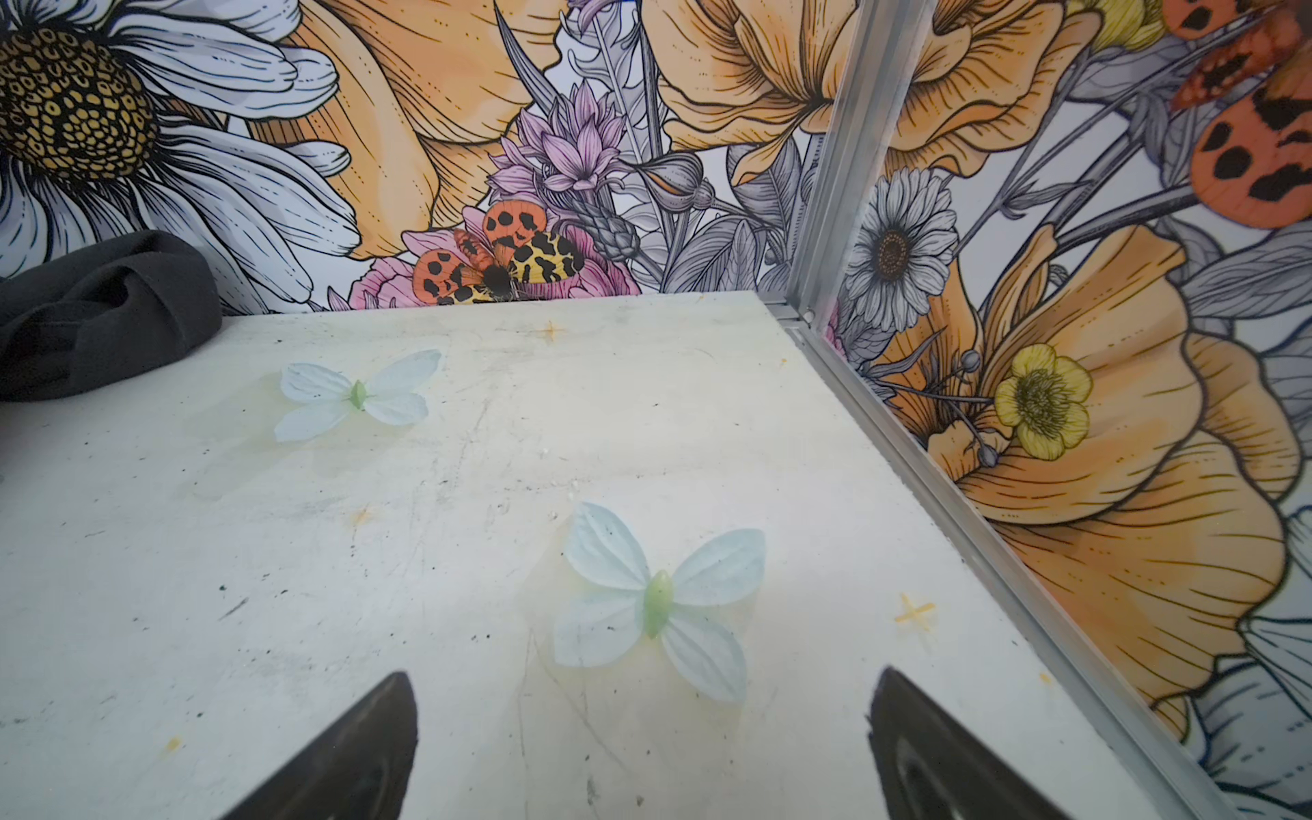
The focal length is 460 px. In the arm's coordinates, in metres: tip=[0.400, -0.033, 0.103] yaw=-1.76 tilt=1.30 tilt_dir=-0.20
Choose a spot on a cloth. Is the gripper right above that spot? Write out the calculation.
Cloth: at (116, 309)
Spot straight below the gripper: (626, 812)
Offset right in the image: about -0.333 m
Offset up in the image: about 0.236 m
Image right, in the arm's axes = (cos(yaw), sin(yaw)) = (cos(-1.76), sin(-1.76)) = (-0.188, -0.982)
Image up, in the arm's axes = (-sin(yaw), cos(yaw)) = (0.982, -0.188)
Move = offset right * image right + offset up * image up = -0.333 * (-0.188, -0.982) + 0.236 * (0.982, -0.188) = (0.294, 0.283) m
New position = tip + move = (0.400, -0.033) + (0.294, 0.283) = (0.694, 0.250) m
Distance to move = sqrt(0.294^2 + 0.283^2) = 0.408 m
Lined up (within 0.02 m)? 0.408 >= 0.02, so no
